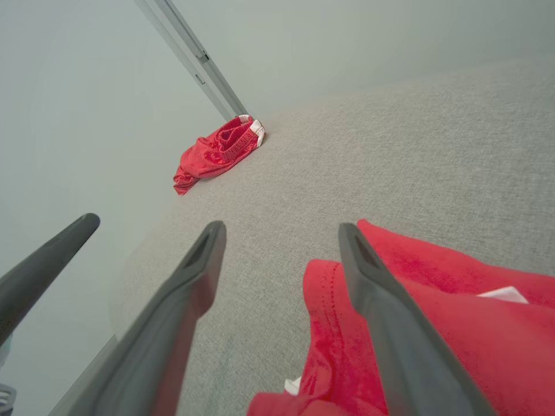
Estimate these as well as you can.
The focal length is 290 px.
[request] Please give distance of the point at (503, 181) from the point at (535, 325). [m] Leave out the unit.
[reply] 0.121
[request] In this picture, how far from the camera is the point at (503, 181)? [m] Leave out the unit.
[reply] 0.189
[request] How far back from the lens is the point at (535, 325)? [m] Leave out the unit.
[reply] 0.102
[request] which one closer to camera, the point at (77, 22) or the point at (18, 280)?
[reply] point at (18, 280)
[request] Find the depth of the point at (444, 59). [m] Leave out the unit.
[reply] 0.580
[request] Give me the range from the camera to the point at (304, 78). [m] Leave out the unit.
[reply] 0.834
[request] Distance between the point at (269, 390) and the point at (18, 280) please
[m] Leave out the unit.
[reply] 0.164
